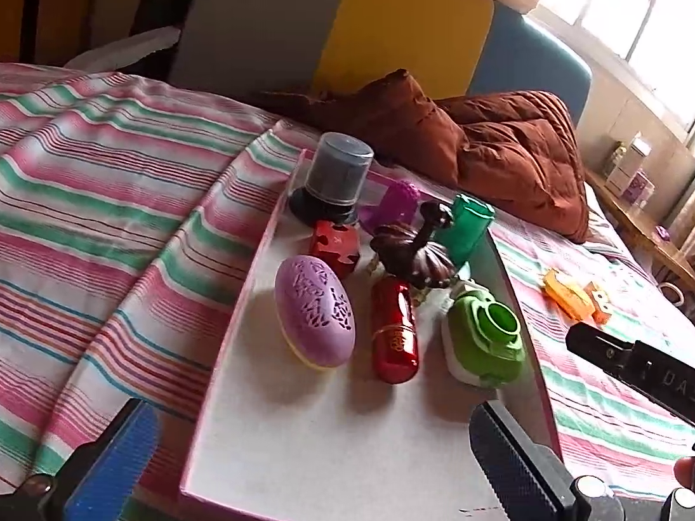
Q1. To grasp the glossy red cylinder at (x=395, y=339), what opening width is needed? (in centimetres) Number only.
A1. 2.5

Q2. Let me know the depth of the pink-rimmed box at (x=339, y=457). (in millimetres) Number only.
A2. 176

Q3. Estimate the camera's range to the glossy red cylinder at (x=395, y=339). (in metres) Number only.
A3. 0.211

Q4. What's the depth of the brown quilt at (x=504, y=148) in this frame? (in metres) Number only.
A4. 0.479

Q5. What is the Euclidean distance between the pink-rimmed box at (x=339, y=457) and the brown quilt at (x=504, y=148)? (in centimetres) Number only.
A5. 48.8

